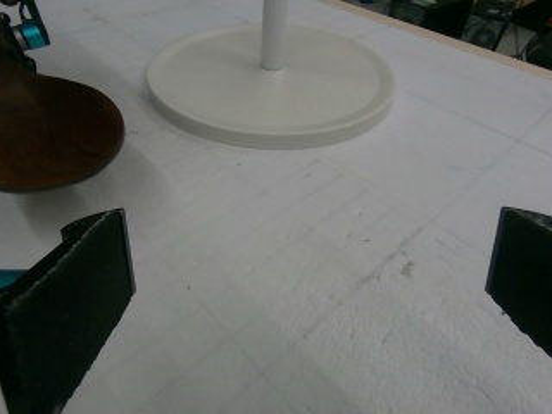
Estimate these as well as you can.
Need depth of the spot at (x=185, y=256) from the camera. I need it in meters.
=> 0.186 m
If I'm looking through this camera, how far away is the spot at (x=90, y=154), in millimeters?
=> 167 mm
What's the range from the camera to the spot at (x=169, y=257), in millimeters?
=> 184 mm
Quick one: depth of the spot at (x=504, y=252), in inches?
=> 3.5 in
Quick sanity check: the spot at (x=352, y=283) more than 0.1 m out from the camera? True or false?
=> true
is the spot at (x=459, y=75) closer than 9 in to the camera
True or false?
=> false
